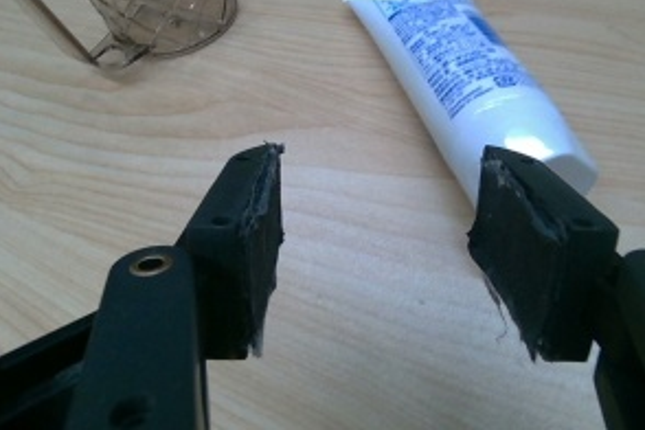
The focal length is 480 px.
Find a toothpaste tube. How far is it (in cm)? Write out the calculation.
Position in the image: (464, 58)
Edge pixels: (423, 119), (517, 59)
Apparent size = sqrt((517 - 423)^2 + (119 - 59)^2) = 112 px
True size: about 3.8 cm
Depth = focal length * true size / apparent size = 480 * 3.8 / 112 = 16.3 cm
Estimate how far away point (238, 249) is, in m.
0.072
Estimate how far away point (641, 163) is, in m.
0.173
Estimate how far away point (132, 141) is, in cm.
21.7
